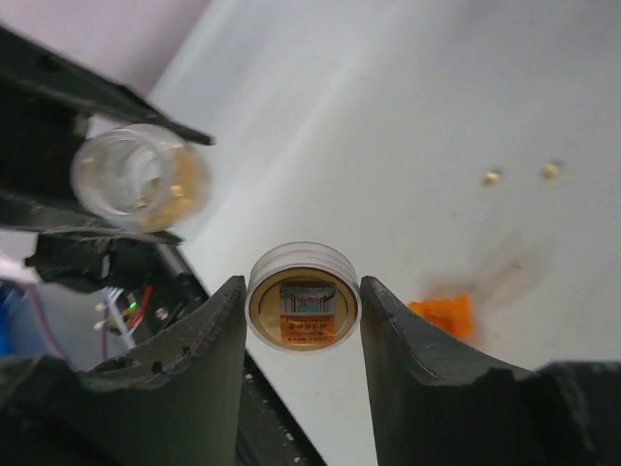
- viewer distance to point (421, 249) (centimetres): 37.6
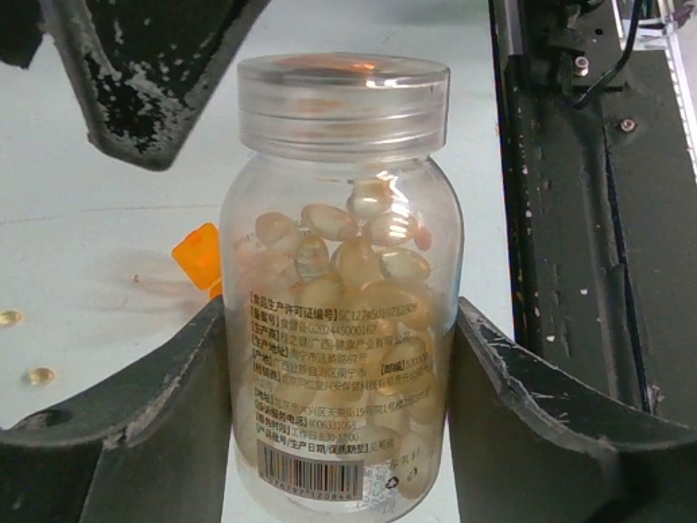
- viewer distance to point (370, 372) (centimetres): 10.7
